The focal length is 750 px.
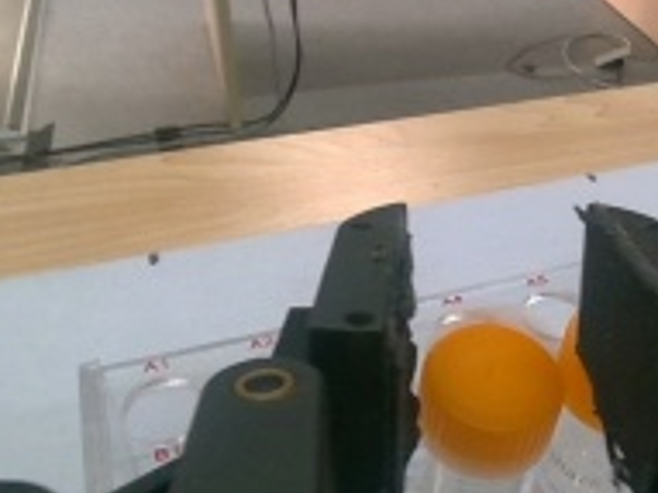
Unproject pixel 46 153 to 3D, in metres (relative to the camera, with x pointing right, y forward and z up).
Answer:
(-0.556, 1.572, 0.185)

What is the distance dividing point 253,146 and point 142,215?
73 mm

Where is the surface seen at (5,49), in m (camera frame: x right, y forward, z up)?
(-0.771, 1.912, 0.473)

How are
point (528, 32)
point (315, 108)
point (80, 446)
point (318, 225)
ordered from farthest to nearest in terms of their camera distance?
point (528, 32) > point (315, 108) > point (318, 225) > point (80, 446)

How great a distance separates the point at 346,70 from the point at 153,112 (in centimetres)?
46.0

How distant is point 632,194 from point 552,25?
6.035 ft

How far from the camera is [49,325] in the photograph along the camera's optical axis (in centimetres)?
28.2

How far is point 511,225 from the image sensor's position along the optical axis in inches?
12.48

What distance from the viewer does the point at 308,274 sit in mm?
299

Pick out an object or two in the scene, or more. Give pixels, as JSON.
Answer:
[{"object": "clear acrylic rack", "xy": [139, 394]}, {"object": "orange-capped clear plastic tube", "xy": [484, 415]}]

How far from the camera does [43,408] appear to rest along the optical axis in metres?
0.255

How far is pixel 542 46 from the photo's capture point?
1.924 m

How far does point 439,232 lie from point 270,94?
1.455 m

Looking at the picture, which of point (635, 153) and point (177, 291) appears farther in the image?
point (635, 153)

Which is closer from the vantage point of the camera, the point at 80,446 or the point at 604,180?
the point at 80,446

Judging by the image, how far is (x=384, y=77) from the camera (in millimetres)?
1798

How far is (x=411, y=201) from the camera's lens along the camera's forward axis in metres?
0.364

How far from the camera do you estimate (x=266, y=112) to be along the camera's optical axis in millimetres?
1675
